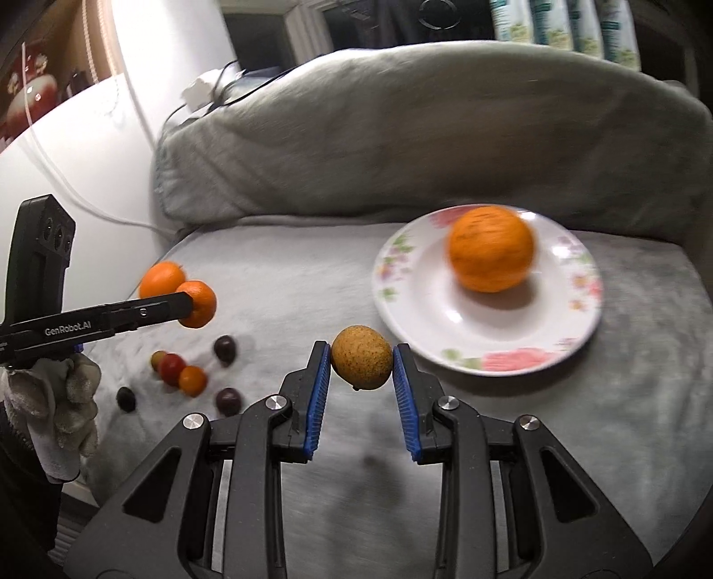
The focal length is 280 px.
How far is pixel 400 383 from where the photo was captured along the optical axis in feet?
0.318

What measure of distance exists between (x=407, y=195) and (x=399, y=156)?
0.047 m

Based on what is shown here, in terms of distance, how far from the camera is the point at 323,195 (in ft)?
1.044

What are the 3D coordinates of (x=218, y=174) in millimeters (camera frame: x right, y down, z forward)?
(-217, -166, 365)

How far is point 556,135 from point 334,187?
0.247 metres

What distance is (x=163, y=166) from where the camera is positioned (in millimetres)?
371

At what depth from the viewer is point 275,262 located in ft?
1.028

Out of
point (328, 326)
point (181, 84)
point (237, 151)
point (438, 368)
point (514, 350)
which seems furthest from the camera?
point (181, 84)

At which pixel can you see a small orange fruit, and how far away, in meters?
[192, 380], 0.193 meters

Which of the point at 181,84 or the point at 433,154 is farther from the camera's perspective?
the point at 181,84

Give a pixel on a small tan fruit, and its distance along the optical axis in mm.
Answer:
[362,363], 109 mm

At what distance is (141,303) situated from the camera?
0.139 meters

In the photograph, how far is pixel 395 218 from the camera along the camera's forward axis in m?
0.316

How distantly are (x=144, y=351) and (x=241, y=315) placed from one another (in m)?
0.152

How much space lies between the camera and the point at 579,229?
22.4 cm

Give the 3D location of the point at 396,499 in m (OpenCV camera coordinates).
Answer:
(0.021, 0.120, 0.114)

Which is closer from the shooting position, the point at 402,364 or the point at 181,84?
the point at 402,364

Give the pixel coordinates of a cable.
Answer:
(78,198)

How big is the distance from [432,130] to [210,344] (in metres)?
0.298

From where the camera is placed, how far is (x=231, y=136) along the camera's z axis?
297 millimetres

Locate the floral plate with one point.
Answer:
[428,330]

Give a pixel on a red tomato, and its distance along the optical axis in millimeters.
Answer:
[171,365], 200 millimeters
